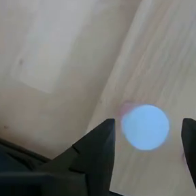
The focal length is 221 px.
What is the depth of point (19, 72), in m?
0.218
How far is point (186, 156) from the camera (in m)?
0.098
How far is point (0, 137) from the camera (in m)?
0.217
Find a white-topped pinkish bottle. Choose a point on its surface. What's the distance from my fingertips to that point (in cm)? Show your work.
Where the fingertips would meet: at (147, 129), depth ≈ 11.0 cm
White-topped pinkish bottle: at (144, 128), depth ≈ 12.6 cm
Forward = object depth − fingertip depth = 12.6 − 11.0 = 1.6 cm
Right of the fingertips ≈ 0.0 cm
Down from the fingertips ≈ 0.2 cm
Distance = √(forward² + right² + down²) = √(1.6² + 0.0² + 0.2²) = 1.6 cm
